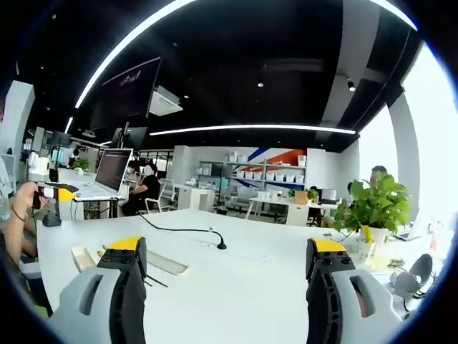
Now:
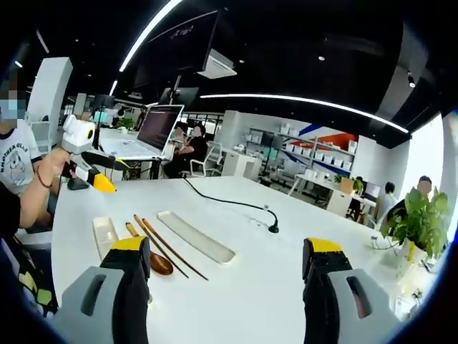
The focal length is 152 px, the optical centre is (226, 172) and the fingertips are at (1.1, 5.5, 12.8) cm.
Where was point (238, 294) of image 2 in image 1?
[194, 295]
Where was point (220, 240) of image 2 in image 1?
[175, 259]
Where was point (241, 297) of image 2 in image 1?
[197, 297]
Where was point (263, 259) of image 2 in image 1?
[214, 269]
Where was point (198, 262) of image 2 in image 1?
[158, 275]
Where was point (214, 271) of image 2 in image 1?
[172, 281]
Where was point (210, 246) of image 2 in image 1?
[167, 264]
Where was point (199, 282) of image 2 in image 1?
[160, 289]
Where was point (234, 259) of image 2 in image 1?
[188, 271]
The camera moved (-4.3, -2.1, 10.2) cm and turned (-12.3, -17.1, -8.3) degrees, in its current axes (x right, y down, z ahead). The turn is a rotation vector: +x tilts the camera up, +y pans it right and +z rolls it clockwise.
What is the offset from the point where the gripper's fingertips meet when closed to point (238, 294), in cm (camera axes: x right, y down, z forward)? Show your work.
Match in image 1: (194, 295)
Lens distortion: significant, but it mostly cancels in the depth
Corrected for the turn = (194, 295) rotated by (12.3, 17.1, 8.3) degrees = (228, 244)
Parallax in y = 244 - 294 = -50 px
Pixels from centre = 244 - 172 = 72 px
Depth = (focal length · move down - pixels from centre · move ahead) / parallax = (152 · (-2.1) - 72 · 10.2) / (-50) = (-319.2 - 734.4) / (-50) = -1053.6 / (-50) = 21.1 cm
Right of the camera ≈ 2.2 cm
Down from the camera ≈ 22.6 cm
Offset = (right, down, depth) - fingertips = (2.2, 22.6, 21.1) - (1.1, 5.5, 12.8) = (1.1, 17.1, 8.3) cm
Would the fingertips close on that exact spot? no
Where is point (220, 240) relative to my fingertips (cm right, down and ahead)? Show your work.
Match in image 1: (175, 259)
Lens distortion: too large to triangulate
Depth by eye ≈ 36.7 cm
Right of the camera ≈ -1.6 cm
Down from the camera ≈ 17.8 cm
Offset = (right, down, depth) - fingertips = (-1.6, 17.8, 36.7) - (1.1, 5.5, 12.8) = (-2.7, 12.3, 23.9) cm
Would the fingertips close on that exact spot? no
